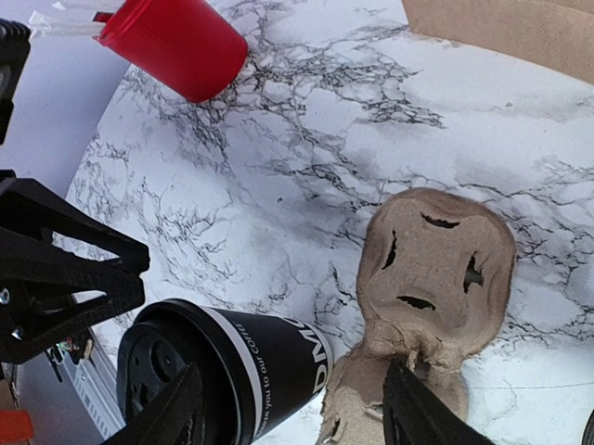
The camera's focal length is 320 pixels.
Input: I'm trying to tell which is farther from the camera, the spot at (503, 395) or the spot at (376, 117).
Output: The spot at (376, 117), I'd say.
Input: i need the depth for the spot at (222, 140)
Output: That's 318 millimetres.
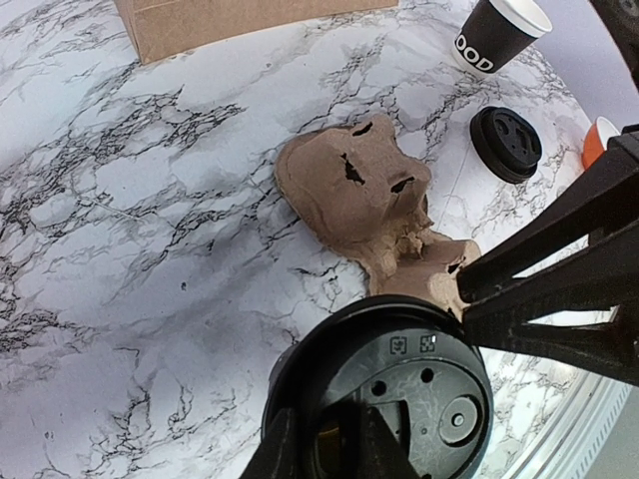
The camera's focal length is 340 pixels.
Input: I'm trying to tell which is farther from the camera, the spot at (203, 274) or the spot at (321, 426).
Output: The spot at (203, 274), I'd say.
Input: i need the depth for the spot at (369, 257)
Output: That's 226 millimetres.
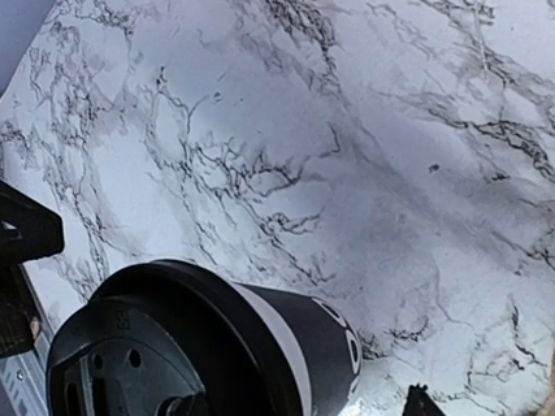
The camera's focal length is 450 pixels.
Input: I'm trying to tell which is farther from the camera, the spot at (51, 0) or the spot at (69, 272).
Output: The spot at (51, 0), I'd say.
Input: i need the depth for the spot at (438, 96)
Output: That's 206 millimetres.
